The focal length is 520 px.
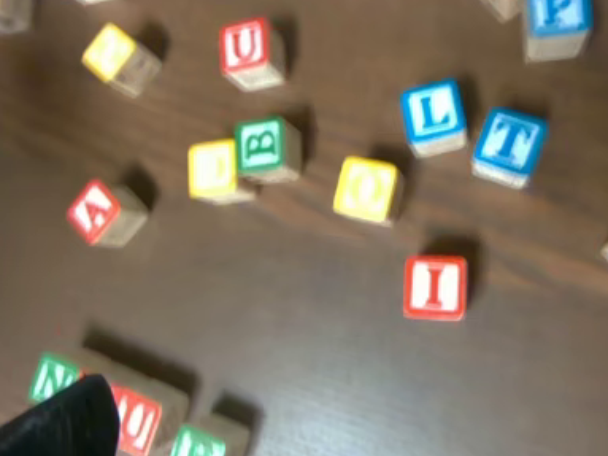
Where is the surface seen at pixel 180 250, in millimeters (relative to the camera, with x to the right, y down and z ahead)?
(-79, 14, 345)

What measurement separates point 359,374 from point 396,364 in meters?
0.022

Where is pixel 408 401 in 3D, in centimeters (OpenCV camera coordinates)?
(5.9, 9.7, 28.6)

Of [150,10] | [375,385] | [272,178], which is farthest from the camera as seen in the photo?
[150,10]

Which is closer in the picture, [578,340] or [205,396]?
[578,340]

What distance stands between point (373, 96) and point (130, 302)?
0.207 meters

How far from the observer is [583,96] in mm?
271

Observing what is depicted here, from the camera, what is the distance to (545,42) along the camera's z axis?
0.259 m

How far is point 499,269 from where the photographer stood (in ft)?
0.909

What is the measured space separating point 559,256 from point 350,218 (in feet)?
0.395

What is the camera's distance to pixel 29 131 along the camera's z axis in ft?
1.307

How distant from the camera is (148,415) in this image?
0.307 meters

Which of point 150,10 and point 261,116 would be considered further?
point 150,10

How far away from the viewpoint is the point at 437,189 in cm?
29.3

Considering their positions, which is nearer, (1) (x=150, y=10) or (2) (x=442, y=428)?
(2) (x=442, y=428)

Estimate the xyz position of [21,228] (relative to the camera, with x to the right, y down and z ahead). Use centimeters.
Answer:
(-20.0, 0.0, 39.1)

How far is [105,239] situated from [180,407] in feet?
0.376

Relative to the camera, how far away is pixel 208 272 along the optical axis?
337 millimetres

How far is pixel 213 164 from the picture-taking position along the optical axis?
12.08 inches

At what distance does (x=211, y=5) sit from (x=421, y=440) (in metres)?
0.309

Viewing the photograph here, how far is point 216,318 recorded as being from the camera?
33.2cm

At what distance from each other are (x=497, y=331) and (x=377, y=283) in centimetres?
7.2

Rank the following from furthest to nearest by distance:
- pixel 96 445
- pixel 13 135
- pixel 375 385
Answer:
pixel 13 135 > pixel 375 385 > pixel 96 445
